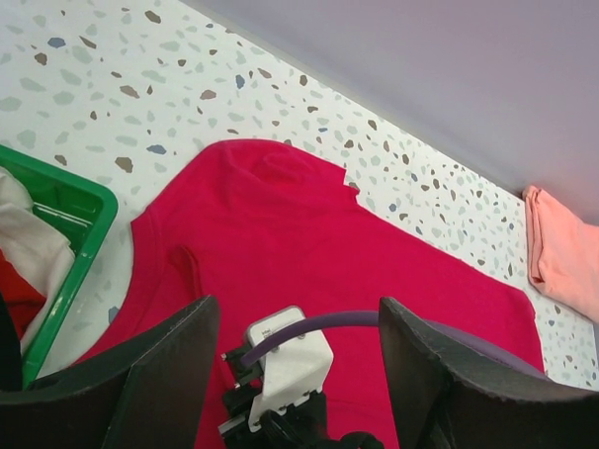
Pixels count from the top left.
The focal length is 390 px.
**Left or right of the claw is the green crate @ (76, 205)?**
Left

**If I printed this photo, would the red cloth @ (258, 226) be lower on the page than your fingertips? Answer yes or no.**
No

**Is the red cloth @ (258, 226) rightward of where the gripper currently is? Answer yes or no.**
No

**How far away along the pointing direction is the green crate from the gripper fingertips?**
About 168 mm

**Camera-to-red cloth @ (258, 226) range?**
About 452 mm

